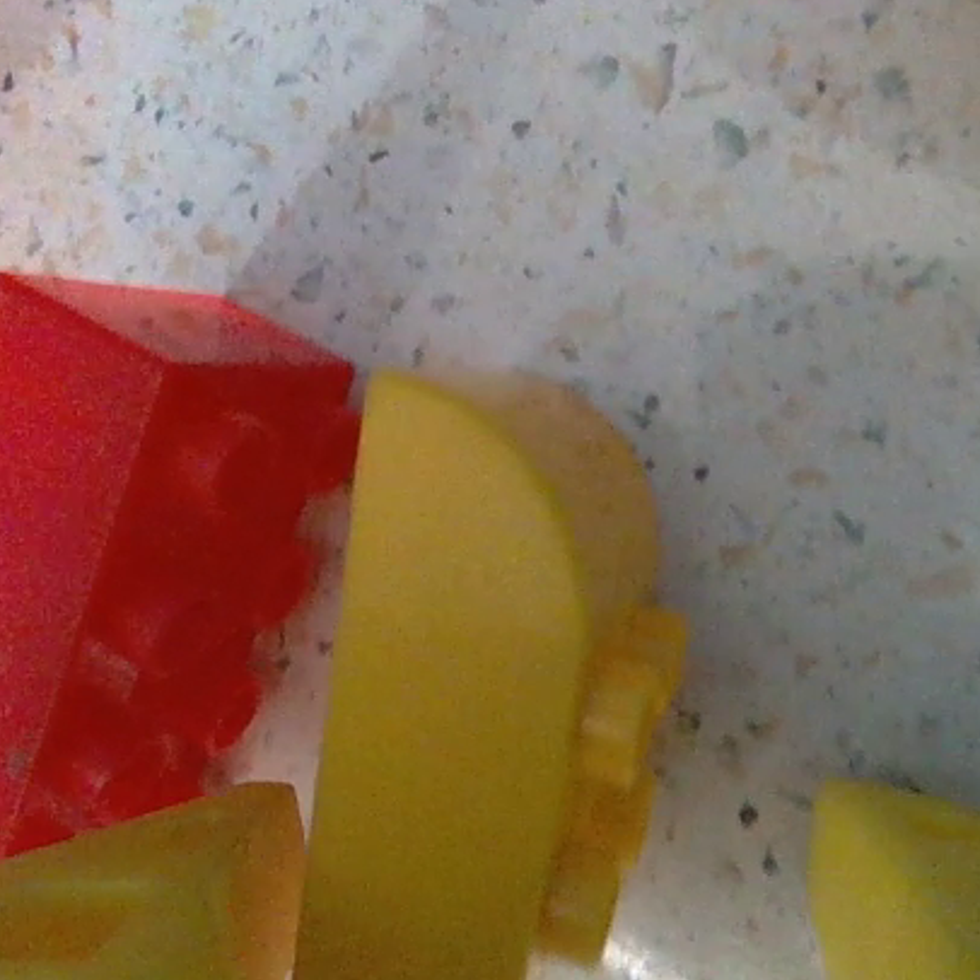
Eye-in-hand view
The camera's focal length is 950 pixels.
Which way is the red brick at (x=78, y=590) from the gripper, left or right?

Left.

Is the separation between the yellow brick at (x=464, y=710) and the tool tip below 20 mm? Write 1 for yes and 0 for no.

0

